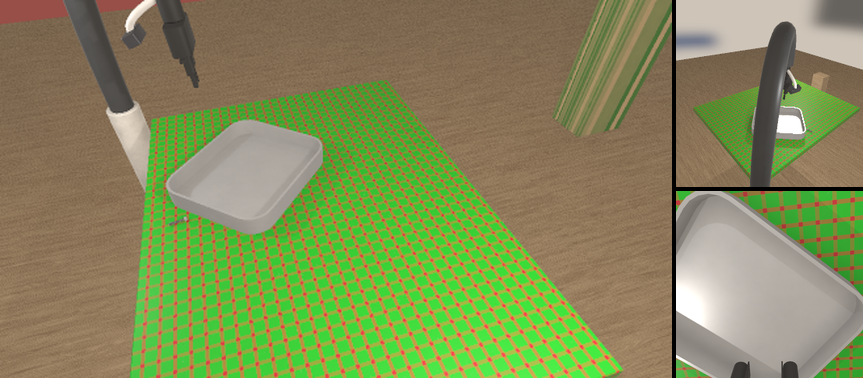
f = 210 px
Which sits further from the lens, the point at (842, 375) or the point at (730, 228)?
The point at (842, 375).

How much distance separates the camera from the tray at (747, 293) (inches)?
13.5 inches.

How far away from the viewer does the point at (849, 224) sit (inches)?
11.6 inches.

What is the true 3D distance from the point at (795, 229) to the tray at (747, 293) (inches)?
5.0 inches.

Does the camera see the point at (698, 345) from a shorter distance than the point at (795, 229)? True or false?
False.

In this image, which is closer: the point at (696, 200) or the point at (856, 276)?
The point at (696, 200).

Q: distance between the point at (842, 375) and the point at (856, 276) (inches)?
7.9 inches.

